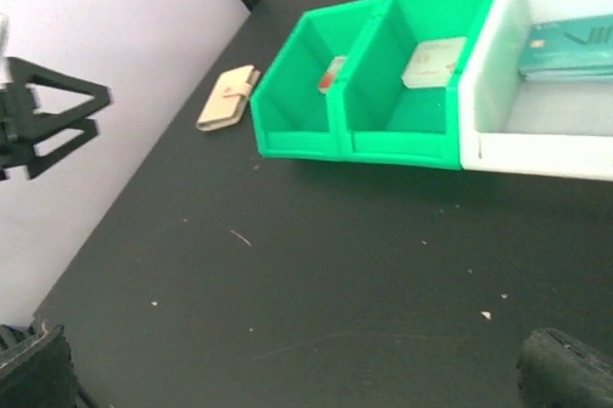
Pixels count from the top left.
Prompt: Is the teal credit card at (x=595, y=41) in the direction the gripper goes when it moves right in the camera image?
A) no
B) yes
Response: B

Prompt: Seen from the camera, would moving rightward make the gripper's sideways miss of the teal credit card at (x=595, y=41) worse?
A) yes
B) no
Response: B

